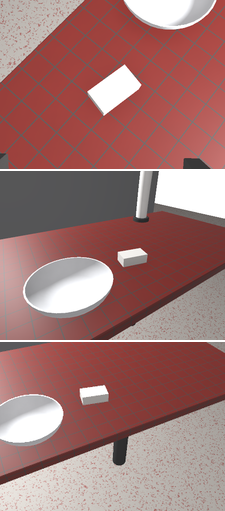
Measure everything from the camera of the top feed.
In camera coordinates, the spot at pixel [133, 3] has a depth of 47.8 centimeters.
In this image, the depth of the block seen at [113, 90] is roughly 41.3 centimeters.
Between the spot at pixel [133, 3] and the block seen at [113, 90], the distance is 18.0 centimeters.
The spot at pixel [77, 80] appears at a camera distance of 44.5 centimeters.
By my estimate, the spot at pixel [63, 118] is 42.5 centimeters from the camera.
The picture puts the spot at pixel [19, 43] at a depth of 139.9 centimeters.
In the real scene, the spot at pixel [75, 45] and the spot at pixel [63, 118] are separated by 13.8 centimeters, point to point.
